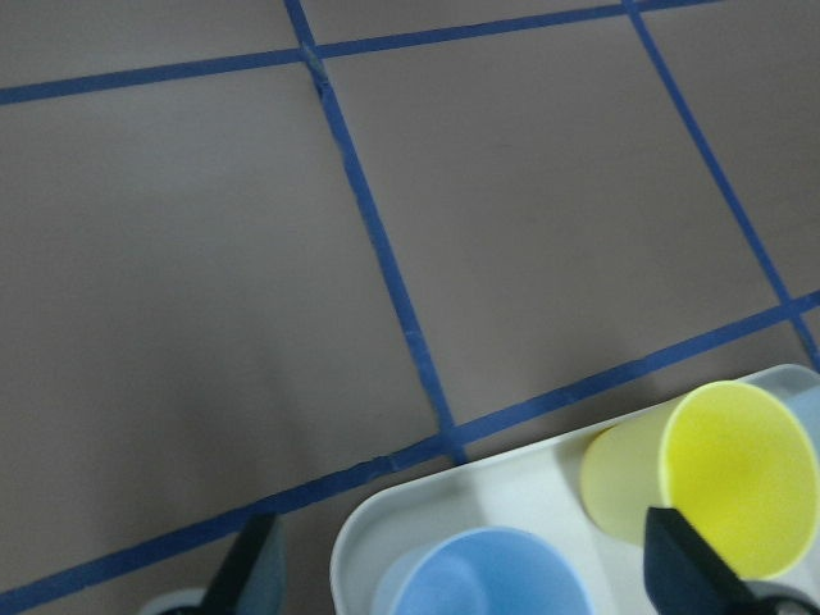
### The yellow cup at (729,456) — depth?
27.2 cm

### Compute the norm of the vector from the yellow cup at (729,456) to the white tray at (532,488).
9.2 cm

